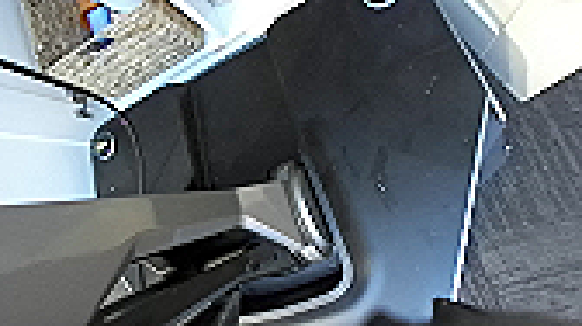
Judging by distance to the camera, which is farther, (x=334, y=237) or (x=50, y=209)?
(x=334, y=237)

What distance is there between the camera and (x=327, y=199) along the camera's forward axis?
0.376 m

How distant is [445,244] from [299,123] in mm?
240

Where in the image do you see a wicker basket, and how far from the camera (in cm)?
(122,43), 61.8 cm

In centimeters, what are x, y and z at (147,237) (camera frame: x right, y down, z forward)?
(-7.1, 3.8, 16.0)

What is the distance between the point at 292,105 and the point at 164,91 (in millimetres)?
256

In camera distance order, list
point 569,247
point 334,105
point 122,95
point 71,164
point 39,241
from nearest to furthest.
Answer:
point 39,241
point 334,105
point 569,247
point 71,164
point 122,95

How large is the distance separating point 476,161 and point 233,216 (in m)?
0.287

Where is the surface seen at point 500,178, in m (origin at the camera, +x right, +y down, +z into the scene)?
(0.428, 0.025, 0.590)

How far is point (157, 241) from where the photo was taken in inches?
6.60

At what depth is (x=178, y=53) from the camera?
714mm

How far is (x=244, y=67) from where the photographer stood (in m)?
0.539

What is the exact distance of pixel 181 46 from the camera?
2.274 ft

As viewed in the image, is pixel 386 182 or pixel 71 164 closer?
pixel 386 182

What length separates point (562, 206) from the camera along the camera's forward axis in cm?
55.5

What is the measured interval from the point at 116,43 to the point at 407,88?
0.566 m

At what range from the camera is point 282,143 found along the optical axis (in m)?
0.471

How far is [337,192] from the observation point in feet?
1.311
